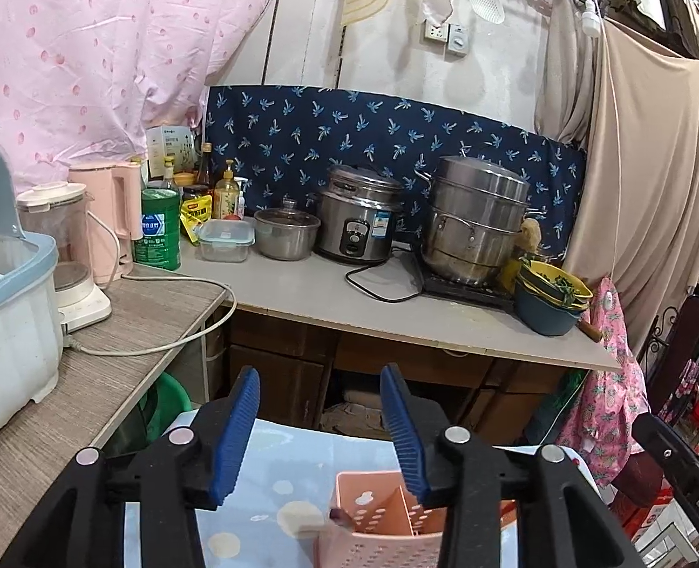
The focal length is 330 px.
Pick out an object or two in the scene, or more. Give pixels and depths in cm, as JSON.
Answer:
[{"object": "pink caddy", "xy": [374, 544], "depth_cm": 19.5}, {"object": "blue spotted cloth", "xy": [258, 474], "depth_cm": 35.4}]

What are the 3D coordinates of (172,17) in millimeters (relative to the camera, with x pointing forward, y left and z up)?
(628, 492, 789)

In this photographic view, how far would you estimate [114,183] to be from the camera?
19.44 inches

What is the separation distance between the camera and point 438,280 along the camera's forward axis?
0.875m

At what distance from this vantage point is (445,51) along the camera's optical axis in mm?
1006

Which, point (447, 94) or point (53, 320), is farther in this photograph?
point (447, 94)

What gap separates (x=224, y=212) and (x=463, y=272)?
0.742 m

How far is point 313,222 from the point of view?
0.914m

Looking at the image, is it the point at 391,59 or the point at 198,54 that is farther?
the point at 391,59

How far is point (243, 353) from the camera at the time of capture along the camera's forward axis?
2.782 feet

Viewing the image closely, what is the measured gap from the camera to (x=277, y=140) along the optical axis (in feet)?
3.589

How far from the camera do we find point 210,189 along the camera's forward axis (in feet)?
3.229

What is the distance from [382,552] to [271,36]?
4.782 feet

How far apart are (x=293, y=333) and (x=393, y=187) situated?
49.4cm

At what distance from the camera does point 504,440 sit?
97.8 cm

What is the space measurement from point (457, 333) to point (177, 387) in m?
0.639

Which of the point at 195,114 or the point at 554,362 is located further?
the point at 195,114

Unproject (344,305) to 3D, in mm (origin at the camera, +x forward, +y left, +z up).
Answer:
(736, 12, -48)
